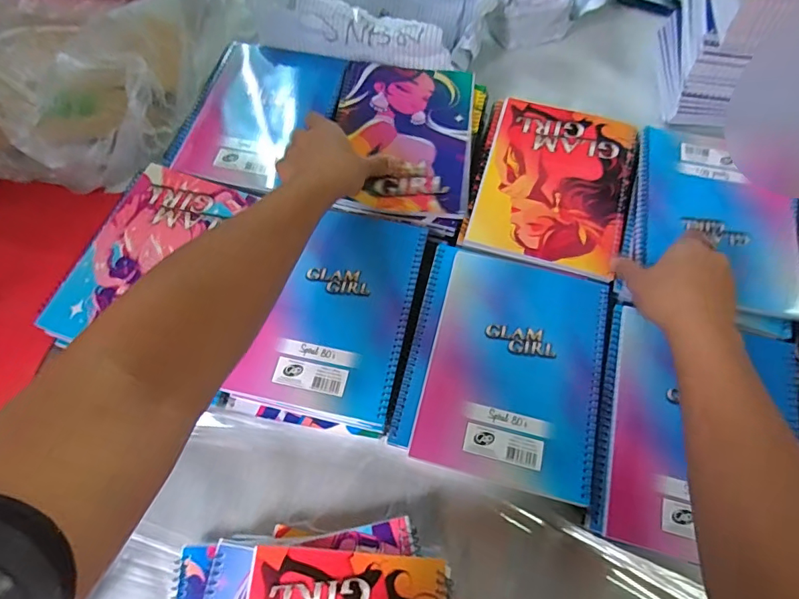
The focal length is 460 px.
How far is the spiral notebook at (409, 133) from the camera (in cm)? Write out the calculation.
Endpoints: (406, 68), (406, 215)
Real size: about 16.0 cm
Size in pixels = 215 - 68 = 147 px
Depth = focal length * real size / size in pixels = 460 * 16.0 / 147 = 50.1 cm
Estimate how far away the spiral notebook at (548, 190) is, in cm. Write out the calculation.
Endpoints: (575, 111), (536, 264)
Real size: about 16.7 cm
Size in pixels = sqrt((575 - 536)^2 + (264 - 111)^2) = 158 px
Depth = focal length * real size / size in pixels = 460 * 16.7 / 158 = 48.6 cm
